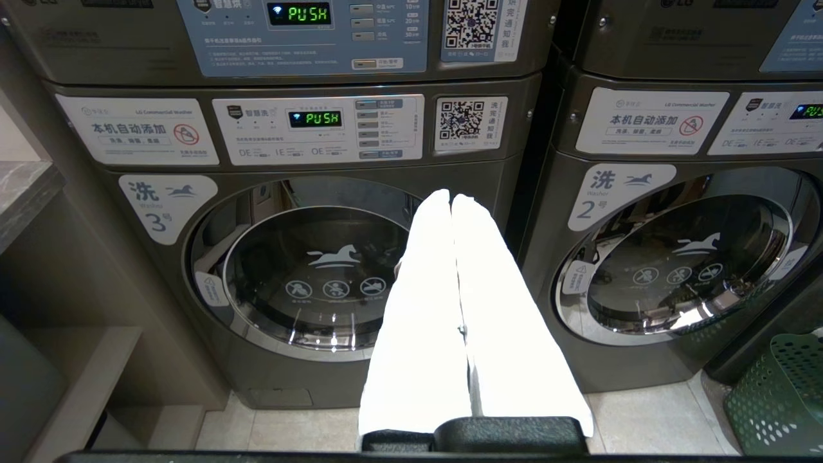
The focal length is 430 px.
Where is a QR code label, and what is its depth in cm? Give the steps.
Position in the image: (470, 116)
Edge pixels: (438, 124), (504, 123)
Apparent size = √((504 - 438)² + (124 - 123)²) = 66 px
Physical size ≈ 9.8 cm
Distance from the camera = focal length × physical size / apparent size = 430 × 9.8 / 66 = 63.8 cm
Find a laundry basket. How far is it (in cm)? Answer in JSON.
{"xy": [773, 404], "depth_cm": 105.0}
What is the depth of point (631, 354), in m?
1.125
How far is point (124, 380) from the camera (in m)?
1.087
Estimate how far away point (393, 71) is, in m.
0.540
